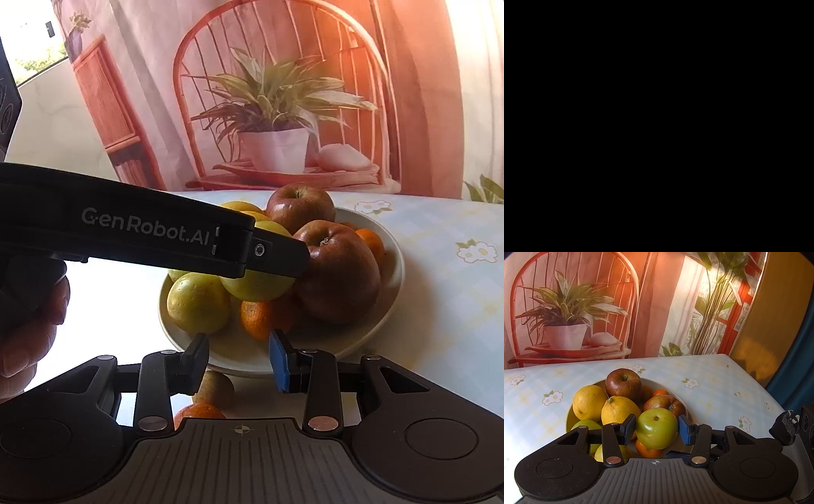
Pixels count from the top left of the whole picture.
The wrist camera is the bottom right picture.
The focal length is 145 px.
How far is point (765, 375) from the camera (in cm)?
61.0
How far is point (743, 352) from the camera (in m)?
0.60
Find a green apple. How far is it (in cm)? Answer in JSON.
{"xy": [656, 431], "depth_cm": 11.8}
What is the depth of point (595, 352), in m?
0.40
